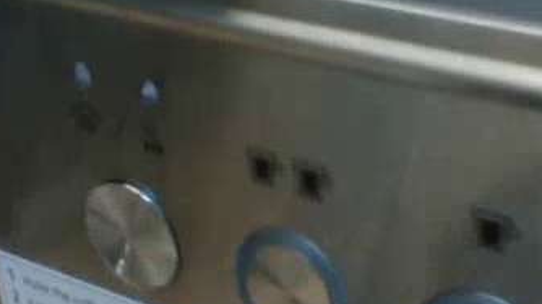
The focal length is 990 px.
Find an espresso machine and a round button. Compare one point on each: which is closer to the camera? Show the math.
Espresso machine: at (435, 103), depth ≈ 12.1 cm
Round button: at (129, 228), depth ≈ 15.8 cm
Comparison: 12.1 < 15.8
Closer: espresso machine
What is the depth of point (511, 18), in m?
0.11
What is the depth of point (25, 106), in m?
0.16
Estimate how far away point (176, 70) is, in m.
0.14
